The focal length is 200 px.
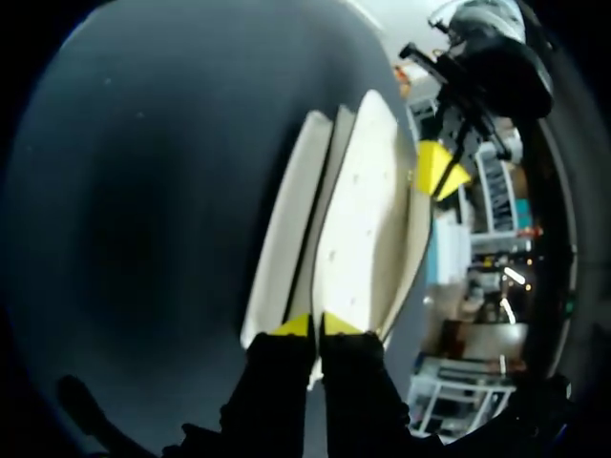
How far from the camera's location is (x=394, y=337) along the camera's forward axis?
293mm

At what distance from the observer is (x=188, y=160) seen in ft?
0.352

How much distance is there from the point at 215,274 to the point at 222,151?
3.36 inches

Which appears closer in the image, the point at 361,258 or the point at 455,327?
the point at 361,258

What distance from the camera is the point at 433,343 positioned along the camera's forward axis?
10.632 feet

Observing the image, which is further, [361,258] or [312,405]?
[312,405]

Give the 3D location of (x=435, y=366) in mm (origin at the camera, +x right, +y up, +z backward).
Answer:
(1870, -2004, -2268)

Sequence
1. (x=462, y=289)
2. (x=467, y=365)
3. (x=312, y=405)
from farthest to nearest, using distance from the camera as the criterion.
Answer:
(x=462, y=289), (x=467, y=365), (x=312, y=405)

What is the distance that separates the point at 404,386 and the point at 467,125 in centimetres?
51.7

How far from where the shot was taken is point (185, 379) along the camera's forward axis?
0.091 m

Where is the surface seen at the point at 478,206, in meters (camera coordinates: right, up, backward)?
(2.286, 0.436, -2.141)

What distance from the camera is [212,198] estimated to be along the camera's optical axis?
0.393ft

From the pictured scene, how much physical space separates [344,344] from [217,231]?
101 mm

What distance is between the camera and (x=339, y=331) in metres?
0.083

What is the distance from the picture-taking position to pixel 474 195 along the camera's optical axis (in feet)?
7.108

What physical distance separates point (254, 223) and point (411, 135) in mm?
506

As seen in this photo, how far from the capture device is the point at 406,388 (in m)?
0.367

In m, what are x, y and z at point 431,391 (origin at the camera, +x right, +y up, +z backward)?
(1.932, -2.549, -2.213)

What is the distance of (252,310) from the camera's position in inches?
4.96

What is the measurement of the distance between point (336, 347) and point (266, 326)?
71 mm

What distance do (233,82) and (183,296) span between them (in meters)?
0.171

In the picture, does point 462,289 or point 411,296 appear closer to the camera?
point 411,296

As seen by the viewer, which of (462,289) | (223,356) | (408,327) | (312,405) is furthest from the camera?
(462,289)
